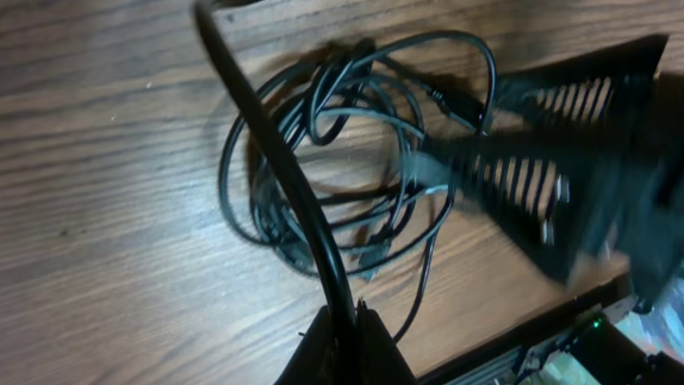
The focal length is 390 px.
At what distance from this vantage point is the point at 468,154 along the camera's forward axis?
0.16 meters

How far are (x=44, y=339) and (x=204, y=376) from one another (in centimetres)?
10.4

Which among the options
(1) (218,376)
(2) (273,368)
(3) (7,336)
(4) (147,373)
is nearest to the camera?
(3) (7,336)

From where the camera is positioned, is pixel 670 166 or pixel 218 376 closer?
pixel 670 166

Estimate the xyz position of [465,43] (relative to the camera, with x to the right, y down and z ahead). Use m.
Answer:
(0.066, -0.080, 0.205)

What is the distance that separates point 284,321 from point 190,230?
10.7 cm

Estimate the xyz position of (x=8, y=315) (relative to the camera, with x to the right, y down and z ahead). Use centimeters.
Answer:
(-15.8, 5.8, 18.7)

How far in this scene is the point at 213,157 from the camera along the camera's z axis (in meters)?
0.18

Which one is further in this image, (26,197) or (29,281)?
(29,281)

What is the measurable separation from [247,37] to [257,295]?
0.514 feet

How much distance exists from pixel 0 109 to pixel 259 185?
101mm

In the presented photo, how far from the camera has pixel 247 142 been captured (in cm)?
18.7

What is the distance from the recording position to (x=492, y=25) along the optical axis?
0.21m

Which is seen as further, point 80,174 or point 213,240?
point 213,240

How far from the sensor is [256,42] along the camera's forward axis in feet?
0.53

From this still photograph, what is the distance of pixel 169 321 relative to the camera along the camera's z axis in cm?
23.1

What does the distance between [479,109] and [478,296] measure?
0.22 m

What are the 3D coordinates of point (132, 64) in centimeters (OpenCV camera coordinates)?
(-8.0, -4.9, 14.9)

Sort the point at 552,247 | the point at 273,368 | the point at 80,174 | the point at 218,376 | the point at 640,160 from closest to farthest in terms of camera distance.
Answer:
the point at 640,160 → the point at 552,247 → the point at 80,174 → the point at 218,376 → the point at 273,368

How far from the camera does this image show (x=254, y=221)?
0.693ft

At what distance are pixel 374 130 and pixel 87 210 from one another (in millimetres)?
143

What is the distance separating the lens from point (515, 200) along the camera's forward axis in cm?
15.4

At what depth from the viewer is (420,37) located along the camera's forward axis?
0.19 m
